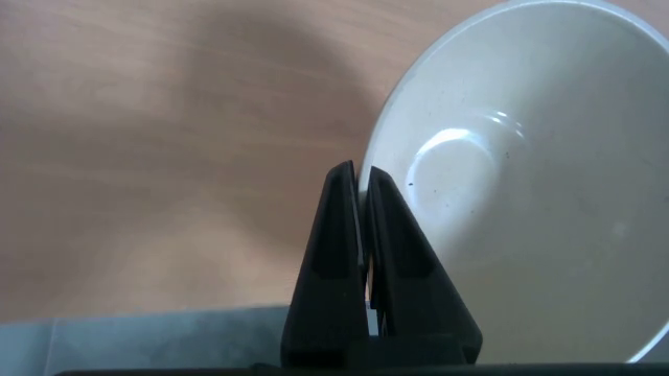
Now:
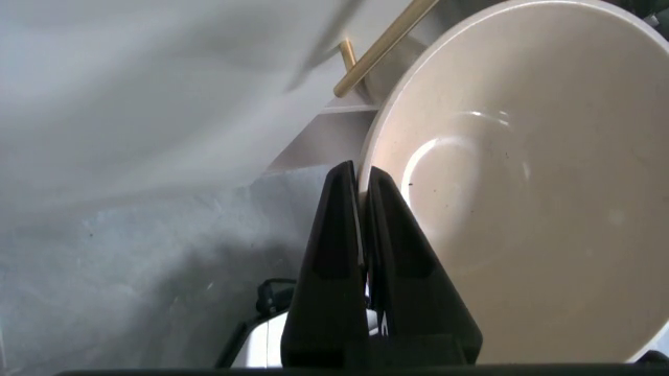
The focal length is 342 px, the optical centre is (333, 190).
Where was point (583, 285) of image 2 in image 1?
out of view
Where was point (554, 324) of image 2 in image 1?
out of view
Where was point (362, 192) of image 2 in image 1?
on the gripper
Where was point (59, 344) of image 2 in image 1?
out of view
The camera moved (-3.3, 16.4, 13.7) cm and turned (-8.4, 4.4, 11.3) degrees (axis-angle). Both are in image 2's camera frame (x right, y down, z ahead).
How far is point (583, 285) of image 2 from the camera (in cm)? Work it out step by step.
In image 1: out of view, so can't triangulate
Depth by eye ≈ 14.3 cm
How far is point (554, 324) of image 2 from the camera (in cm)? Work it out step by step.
In image 1: out of view, so can't triangulate
Depth by eye ≈ 14.0 cm
